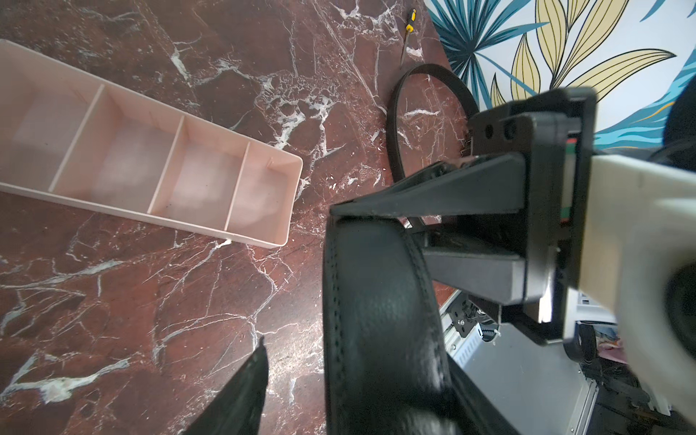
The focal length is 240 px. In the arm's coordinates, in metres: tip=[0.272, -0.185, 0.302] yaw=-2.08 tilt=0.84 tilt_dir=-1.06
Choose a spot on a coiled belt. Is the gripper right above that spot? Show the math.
Coiled belt: pixel (377, 319)
Where the gripper would land: (347, 354)
Offset right in the image ~ -0.003 m
Offset up in the image ~ 0.016 m
Image right, in the arm's axes = (cos(yaw), sin(yaw)) = (cos(-2.08), sin(-2.08)) = (-0.487, -0.873)
Image up, in the arm's axes = (-sin(yaw), cos(yaw)) = (0.873, -0.487)
Move = offset right * image right + offset up * image up = -0.003 * (-0.487, -0.873) + 0.016 * (0.873, -0.487) = (0.015, -0.005) m
Target = tip + move = (0.272, -0.185) + (0.015, -0.005) = (0.287, -0.190) m
Distance to move = sqrt(0.015**2 + (-0.005)**2) = 0.016 m
Lined up (within 0.02 m)? 0.016 < 0.02, so yes
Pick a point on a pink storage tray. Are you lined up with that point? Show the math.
Pink storage tray: pixel (289, 197)
Where the gripper would land: (347, 354)
Offset right in the image ~ 0.052 m (measured parallel to the ground, though from here the point appears left of the landing spot)
Offset up in the image ~ 0.139 m
Image right, in the arm's axes = (cos(yaw), sin(yaw)) = (cos(-2.08), sin(-2.08)) = (-0.487, -0.873)
Image up, in the arm's axes = (-sin(yaw), cos(yaw)) = (0.873, -0.487)
Move = offset right * image right + offset up * image up = 0.052 * (-0.487, -0.873) + 0.139 * (0.873, -0.487) = (0.096, -0.113) m
Target = tip + move = (0.272, -0.185) + (0.096, -0.113) = (0.368, -0.298) m
Distance to move = sqrt(0.096**2 + (-0.113)**2) = 0.148 m
Lined up (within 0.02 m)? 0.148 >= 0.02, so no
